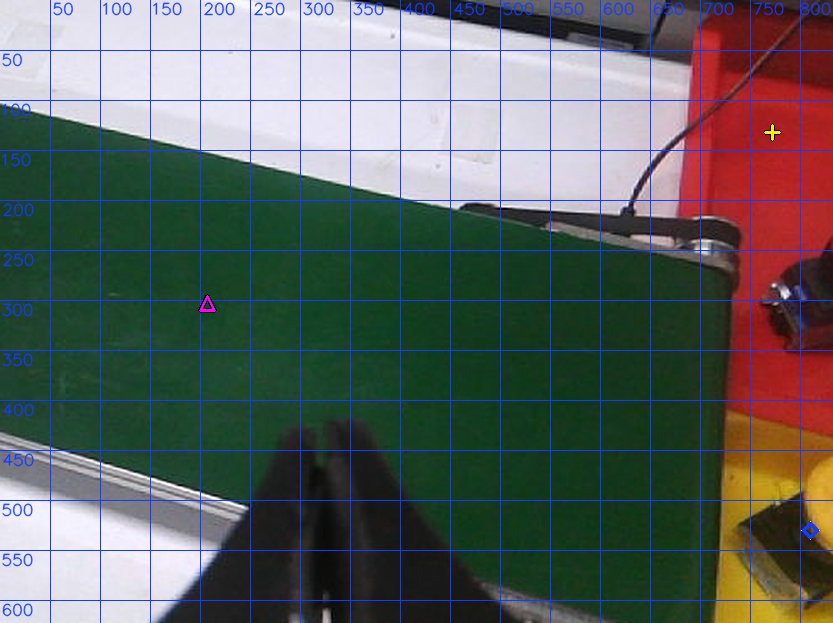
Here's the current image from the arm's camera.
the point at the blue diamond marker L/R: Right
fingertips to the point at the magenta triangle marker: 22.5cm
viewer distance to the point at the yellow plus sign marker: 45.7cm
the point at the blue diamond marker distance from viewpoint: 28.8cm
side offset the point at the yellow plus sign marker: 24.8cm right
